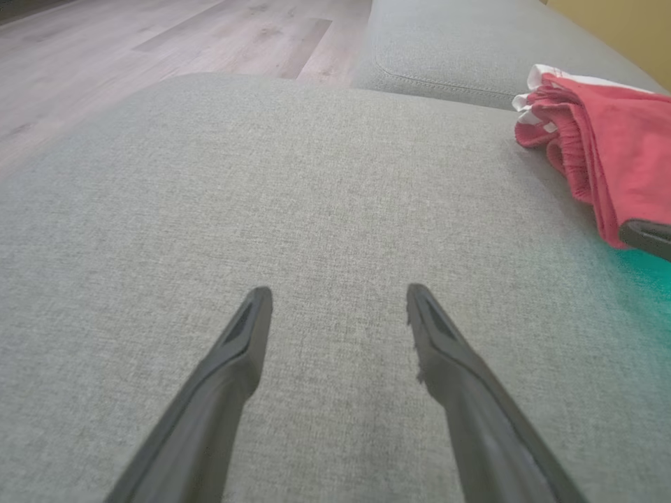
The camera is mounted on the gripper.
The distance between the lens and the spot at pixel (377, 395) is 13.1 cm.
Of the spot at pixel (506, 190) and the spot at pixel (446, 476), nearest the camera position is the spot at pixel (446, 476).
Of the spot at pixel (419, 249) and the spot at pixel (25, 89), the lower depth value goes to the spot at pixel (419, 249).
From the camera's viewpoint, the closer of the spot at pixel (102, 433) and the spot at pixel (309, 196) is the spot at pixel (102, 433).
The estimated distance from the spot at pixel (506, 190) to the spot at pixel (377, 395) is 16.4 cm.
